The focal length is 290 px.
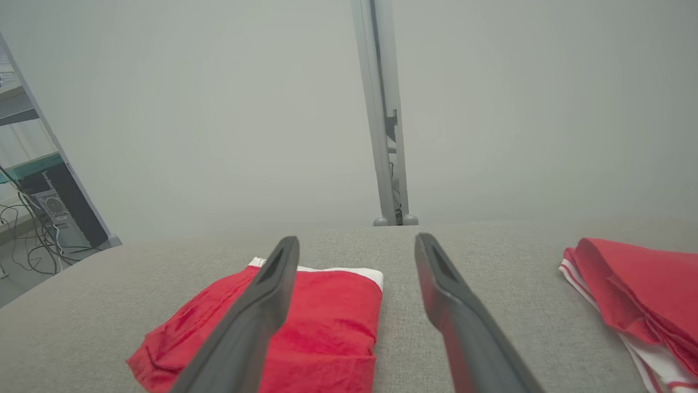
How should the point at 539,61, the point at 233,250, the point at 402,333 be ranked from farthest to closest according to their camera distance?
the point at 539,61
the point at 233,250
the point at 402,333

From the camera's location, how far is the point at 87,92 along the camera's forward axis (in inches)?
30.52

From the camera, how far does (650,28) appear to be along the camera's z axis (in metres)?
0.48

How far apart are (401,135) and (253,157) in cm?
37.8

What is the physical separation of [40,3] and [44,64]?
0.15 meters

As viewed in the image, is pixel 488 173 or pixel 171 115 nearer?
pixel 488 173

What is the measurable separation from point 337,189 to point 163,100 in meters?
0.49

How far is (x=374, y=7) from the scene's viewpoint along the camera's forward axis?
1.900 ft

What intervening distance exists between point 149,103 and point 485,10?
793mm

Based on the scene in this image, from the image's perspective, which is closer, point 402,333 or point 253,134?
point 402,333

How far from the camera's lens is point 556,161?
1.964ft

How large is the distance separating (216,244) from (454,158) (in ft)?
1.68

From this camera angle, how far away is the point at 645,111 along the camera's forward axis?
52.5cm

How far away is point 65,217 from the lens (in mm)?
1255

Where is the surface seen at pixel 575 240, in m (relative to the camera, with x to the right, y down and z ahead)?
(0.267, 0.052, 0.327)

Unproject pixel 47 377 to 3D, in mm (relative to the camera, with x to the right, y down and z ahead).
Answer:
(-297, 176, 257)

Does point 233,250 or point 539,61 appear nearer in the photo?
point 233,250

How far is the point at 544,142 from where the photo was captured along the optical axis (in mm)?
590

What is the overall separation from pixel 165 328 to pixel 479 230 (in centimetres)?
36.3

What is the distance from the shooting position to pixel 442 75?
0.59 metres

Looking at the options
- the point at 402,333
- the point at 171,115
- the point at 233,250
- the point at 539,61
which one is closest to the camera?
the point at 402,333

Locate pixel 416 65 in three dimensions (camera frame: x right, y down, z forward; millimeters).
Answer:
(134, -262, 594)

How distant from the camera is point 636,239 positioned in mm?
312
